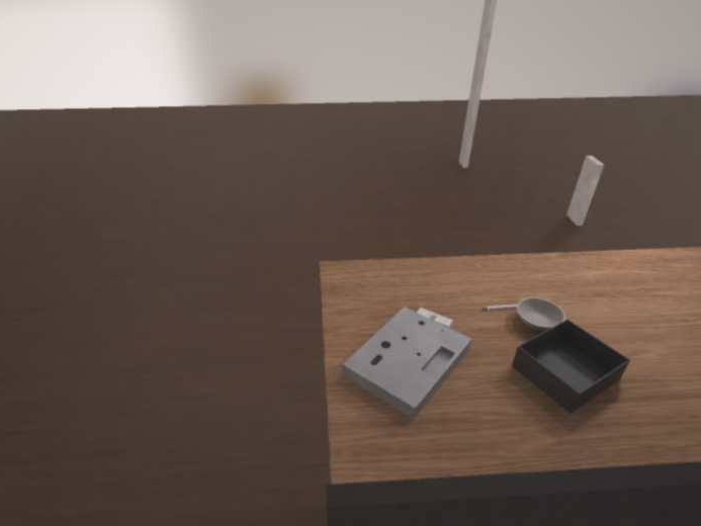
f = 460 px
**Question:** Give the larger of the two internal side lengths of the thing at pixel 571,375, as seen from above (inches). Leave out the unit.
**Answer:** 6

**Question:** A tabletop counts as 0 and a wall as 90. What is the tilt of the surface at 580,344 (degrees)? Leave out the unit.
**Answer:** 89

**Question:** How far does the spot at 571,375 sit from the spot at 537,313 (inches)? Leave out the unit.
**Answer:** 7

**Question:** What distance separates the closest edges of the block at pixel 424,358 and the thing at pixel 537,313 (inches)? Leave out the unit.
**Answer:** 5

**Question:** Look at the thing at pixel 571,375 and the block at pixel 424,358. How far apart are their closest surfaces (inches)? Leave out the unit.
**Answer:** 3

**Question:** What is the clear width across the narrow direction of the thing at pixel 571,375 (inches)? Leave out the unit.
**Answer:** 5

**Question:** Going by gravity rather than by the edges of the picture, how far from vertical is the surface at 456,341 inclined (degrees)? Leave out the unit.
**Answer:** 90

